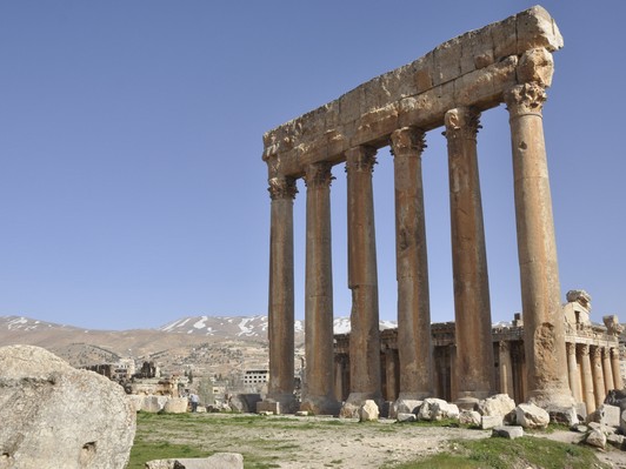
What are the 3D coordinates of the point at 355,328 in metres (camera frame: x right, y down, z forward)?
(1.49, 3.26, 24.23)

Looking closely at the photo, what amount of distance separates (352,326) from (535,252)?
24.9 feet

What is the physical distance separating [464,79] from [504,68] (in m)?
1.54

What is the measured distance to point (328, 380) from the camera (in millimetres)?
25437

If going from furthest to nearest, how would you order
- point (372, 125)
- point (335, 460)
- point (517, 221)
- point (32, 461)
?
point (372, 125) → point (517, 221) → point (335, 460) → point (32, 461)

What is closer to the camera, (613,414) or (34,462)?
(34,462)

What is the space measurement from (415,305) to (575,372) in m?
15.3

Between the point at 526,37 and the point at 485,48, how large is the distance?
1473mm

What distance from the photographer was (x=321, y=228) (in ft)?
88.2

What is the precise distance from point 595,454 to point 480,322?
280 inches

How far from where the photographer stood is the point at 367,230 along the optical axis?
24747mm

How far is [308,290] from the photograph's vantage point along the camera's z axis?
2658cm

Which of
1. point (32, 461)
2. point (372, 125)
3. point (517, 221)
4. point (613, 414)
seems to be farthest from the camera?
point (372, 125)

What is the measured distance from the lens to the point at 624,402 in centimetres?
1730

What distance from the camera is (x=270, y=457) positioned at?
39.1ft

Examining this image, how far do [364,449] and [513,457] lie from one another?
106 inches

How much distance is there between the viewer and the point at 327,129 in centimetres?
2681

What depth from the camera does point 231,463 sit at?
8.99 meters

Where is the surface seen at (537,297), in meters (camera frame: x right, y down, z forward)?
(6.03, 1.71, 18.83)

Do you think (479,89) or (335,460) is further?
(479,89)

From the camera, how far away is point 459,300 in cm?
2101

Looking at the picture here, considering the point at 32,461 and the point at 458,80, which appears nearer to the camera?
the point at 32,461

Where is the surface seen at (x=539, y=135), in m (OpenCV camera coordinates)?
(6.44, -2.81, 19.90)
